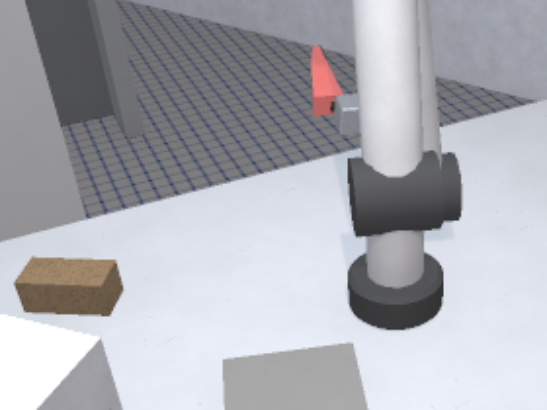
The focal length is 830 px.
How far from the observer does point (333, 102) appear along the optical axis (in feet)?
2.805

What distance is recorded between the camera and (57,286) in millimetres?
729

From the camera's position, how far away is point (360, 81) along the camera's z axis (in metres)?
0.622

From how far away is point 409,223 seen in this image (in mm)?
637

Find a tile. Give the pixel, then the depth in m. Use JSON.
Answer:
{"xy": [294, 405], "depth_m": 0.612}

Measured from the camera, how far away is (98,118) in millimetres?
2916

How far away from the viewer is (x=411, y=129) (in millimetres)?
621

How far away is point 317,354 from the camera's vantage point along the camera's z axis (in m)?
0.657
